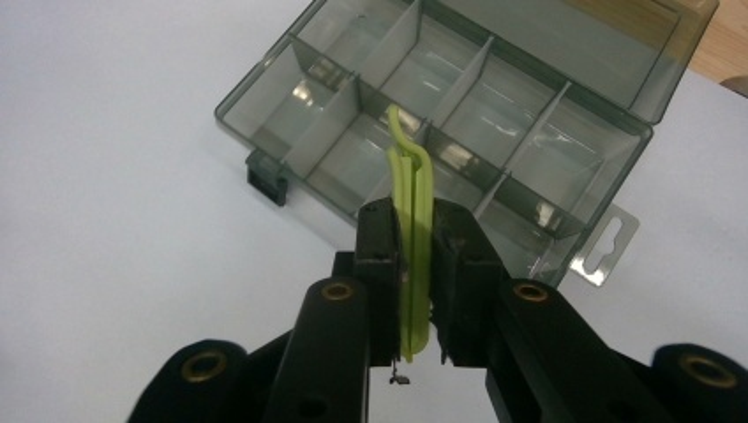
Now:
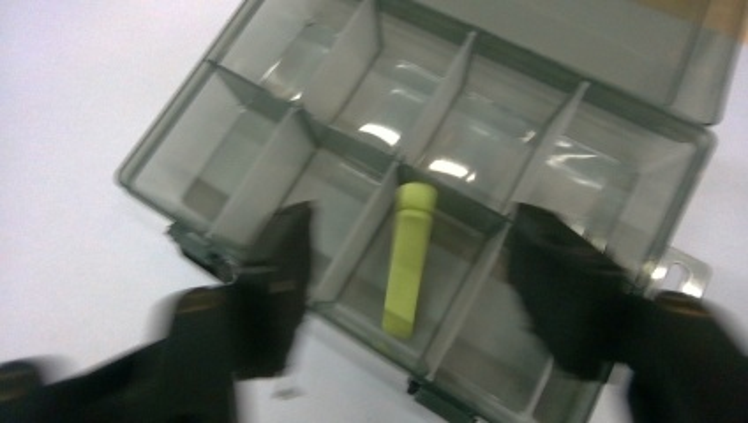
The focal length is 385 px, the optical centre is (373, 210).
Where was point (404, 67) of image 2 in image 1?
[433, 59]
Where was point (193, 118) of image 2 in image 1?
[270, 77]
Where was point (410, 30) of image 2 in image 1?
[443, 30]
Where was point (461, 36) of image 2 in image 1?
[482, 38]
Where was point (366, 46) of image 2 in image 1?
[407, 38]
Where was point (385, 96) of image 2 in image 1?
[415, 79]
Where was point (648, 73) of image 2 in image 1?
[620, 85]
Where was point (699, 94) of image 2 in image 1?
[654, 105]
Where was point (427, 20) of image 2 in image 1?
[458, 23]
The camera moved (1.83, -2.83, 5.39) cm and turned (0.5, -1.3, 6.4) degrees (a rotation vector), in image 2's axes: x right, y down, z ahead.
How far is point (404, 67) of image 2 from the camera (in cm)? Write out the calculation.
Same point in image 1: (433, 59)
Lens distortion: small
Corrected for the turn = (433, 59) rotated by (-0.5, 1.3, -6.4) degrees = (425, 56)
Shift in x = 425 - 404 = 21 px
Pixels from centre = 425 - 373 = 52 px
Depth = (focal length × move right - pixels from centre × move ahead) / shift = (385 × 1.83 - 52 × 5.39) / 21 = (704.55 - 280.28) / 21 = 424.27 / 21 = 20.2 cm
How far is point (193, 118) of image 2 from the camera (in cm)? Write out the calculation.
Same point in image 1: (270, 77)
Lens distortion: small
Corrected for the turn = (270, 77) rotated by (-0.5, 1.3, -6.4) degrees = (266, 93)
Shift in x = 266 - 193 = 73 px
Pixels from centre = 266 - 373 = -107 px
Depth = (focal length × move right - pixels from centre × move ahead) / shift = (385 × 1.83 - (-107) × 5.39) / 73 = (704.55 - (-576.73)) / 73 = 1281.28 / 73 = 17.6 cm
